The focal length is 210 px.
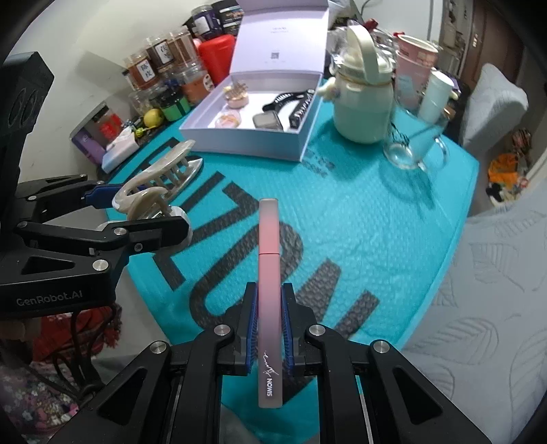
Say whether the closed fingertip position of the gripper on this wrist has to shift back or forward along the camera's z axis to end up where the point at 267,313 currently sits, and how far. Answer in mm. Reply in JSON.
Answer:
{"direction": "back", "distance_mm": 21}

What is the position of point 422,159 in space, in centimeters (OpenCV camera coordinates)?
(23.9, -11.5, 25.1)

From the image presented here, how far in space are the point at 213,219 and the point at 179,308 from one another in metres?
0.14

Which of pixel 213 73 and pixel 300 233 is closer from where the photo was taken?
pixel 300 233

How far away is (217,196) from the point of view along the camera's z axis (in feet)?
1.03

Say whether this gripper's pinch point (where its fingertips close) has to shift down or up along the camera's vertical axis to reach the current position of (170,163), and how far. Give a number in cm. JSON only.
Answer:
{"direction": "up", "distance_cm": 8.7}

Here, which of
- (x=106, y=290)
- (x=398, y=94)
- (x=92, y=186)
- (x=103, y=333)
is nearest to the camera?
(x=106, y=290)

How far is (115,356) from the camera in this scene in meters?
0.48

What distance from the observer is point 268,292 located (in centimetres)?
11.4

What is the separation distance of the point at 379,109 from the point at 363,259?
214mm

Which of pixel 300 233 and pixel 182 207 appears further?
pixel 182 207

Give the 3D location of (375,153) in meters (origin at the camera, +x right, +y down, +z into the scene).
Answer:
(0.177, -0.132, 0.302)

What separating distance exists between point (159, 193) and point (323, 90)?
284mm

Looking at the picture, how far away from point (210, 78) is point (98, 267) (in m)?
0.55

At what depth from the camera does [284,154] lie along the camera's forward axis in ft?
1.03

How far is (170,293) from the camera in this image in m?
0.26

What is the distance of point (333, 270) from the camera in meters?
0.24

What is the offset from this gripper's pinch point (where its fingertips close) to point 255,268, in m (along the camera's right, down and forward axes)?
(-0.018, 0.008, 0.130)

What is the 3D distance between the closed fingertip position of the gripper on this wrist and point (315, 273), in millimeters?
128

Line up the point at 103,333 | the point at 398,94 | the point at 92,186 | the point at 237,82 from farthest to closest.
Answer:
the point at 103,333
the point at 237,82
the point at 398,94
the point at 92,186

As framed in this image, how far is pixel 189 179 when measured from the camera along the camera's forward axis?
0.16 meters

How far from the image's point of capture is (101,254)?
72 mm

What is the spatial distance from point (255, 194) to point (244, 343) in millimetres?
252

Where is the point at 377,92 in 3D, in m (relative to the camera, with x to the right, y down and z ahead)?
(0.147, -0.192, 0.212)

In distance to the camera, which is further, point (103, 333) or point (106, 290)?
point (103, 333)

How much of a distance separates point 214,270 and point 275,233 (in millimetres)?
163

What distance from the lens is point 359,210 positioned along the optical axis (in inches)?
10.50
